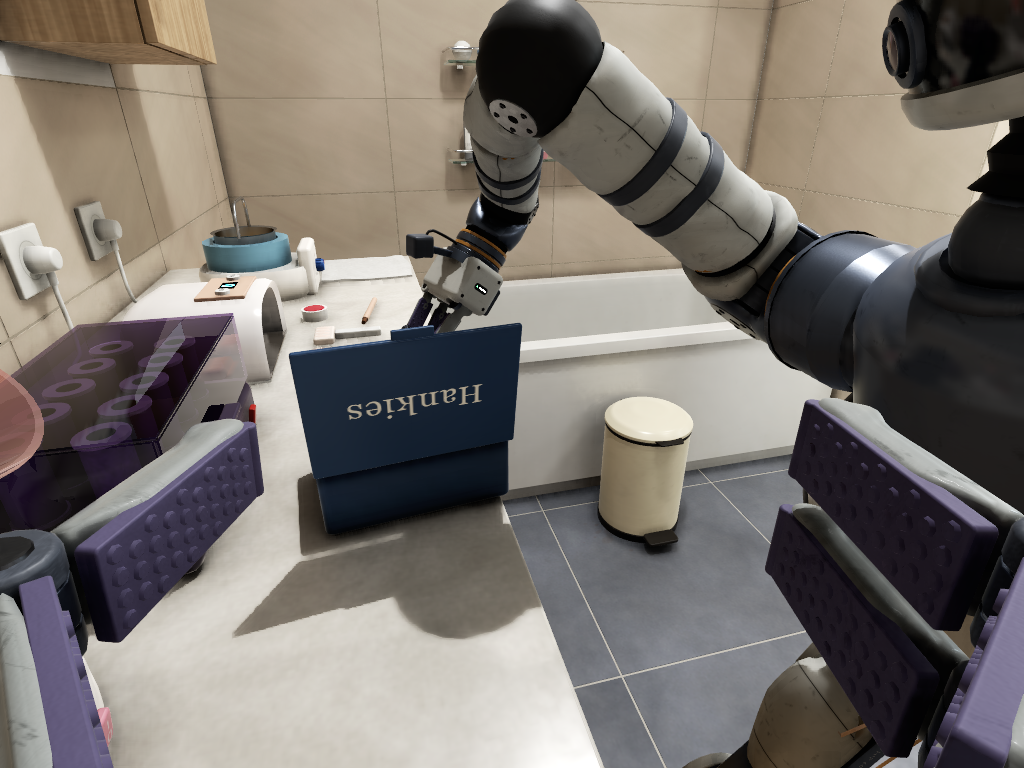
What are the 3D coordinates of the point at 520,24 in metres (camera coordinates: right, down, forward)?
(0.005, -0.225, 0.348)

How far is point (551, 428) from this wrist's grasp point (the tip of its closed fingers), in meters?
1.612

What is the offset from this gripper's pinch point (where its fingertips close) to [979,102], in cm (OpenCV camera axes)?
(20.6, -14.5, 11.8)

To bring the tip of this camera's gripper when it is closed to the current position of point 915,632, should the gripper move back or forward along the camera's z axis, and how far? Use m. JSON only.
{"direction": "back", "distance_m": 0.038}

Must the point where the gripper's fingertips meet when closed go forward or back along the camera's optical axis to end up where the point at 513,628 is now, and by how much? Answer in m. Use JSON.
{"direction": "forward", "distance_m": 0.244}

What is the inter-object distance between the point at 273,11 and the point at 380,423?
6.032ft

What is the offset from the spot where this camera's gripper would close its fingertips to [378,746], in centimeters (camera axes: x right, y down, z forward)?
(-7.4, 17.7, 17.5)

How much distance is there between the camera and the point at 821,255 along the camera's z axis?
421 mm

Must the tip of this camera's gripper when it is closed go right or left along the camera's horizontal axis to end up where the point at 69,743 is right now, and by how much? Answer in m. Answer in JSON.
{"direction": "left", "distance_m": 0.045}

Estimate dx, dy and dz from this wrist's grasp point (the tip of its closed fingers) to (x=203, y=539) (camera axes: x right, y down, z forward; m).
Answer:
(-0.062, 0.010, -0.020)

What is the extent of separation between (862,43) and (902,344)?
1.913 metres

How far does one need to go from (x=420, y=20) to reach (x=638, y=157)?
1769mm

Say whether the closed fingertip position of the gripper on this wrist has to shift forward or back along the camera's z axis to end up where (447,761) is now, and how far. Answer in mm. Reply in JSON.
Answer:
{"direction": "forward", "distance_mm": 167}

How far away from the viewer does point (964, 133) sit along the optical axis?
4.750ft

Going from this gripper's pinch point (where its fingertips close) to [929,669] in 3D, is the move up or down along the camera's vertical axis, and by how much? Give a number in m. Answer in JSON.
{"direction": "down", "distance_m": 0.023}

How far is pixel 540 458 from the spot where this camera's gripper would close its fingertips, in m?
1.658

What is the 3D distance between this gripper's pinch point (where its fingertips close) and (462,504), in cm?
37.3

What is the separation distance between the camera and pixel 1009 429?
0.284 m

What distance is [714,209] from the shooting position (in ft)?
1.396

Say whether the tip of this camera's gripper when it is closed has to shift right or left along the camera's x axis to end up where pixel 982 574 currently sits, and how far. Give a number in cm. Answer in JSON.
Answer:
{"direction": "right", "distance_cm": 6.4}
